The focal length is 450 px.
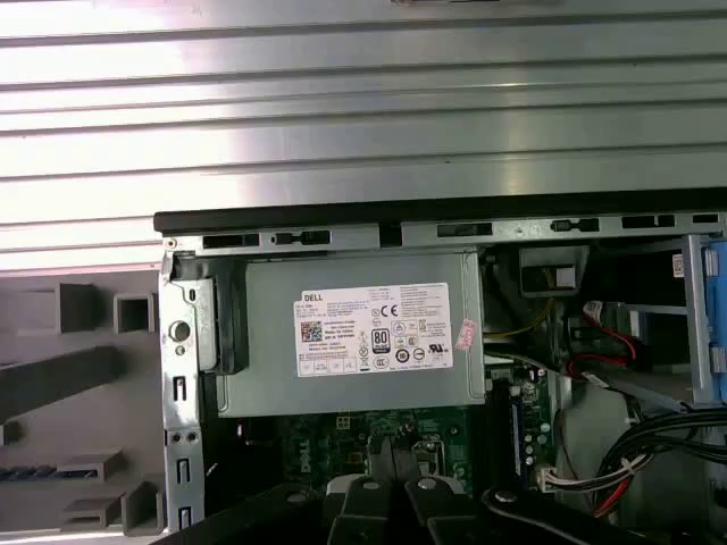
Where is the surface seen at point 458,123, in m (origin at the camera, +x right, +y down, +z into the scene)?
(0.083, -0.134, 0.387)

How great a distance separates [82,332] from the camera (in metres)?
0.369

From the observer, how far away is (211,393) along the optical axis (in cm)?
21.8

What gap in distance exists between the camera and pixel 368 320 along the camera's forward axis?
0.224 meters

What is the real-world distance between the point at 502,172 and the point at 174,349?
0.990 feet

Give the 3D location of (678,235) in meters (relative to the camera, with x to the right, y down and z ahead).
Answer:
(0.162, -0.022, 0.227)

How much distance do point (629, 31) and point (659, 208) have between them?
269 mm

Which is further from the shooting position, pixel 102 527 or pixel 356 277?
pixel 102 527

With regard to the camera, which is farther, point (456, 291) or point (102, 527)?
point (102, 527)

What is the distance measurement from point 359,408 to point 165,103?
0.314 metres

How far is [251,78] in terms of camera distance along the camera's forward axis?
384 mm

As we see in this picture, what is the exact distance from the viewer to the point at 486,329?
376mm

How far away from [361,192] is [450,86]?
12.0 cm

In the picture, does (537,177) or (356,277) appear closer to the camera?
(356,277)

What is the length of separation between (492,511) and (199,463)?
0.501ft

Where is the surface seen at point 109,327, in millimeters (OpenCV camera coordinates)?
(-209, 41, 371)

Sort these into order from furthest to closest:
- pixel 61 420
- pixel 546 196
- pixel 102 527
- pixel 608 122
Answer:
pixel 608 122 > pixel 61 420 > pixel 102 527 > pixel 546 196

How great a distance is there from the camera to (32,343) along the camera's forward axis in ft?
1.208

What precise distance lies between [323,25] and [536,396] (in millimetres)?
361

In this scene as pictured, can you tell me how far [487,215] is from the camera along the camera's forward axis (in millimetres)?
215

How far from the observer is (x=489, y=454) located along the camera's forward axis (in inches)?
14.12

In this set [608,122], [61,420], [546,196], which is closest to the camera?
[546,196]

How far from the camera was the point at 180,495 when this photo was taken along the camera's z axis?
20.5 centimetres
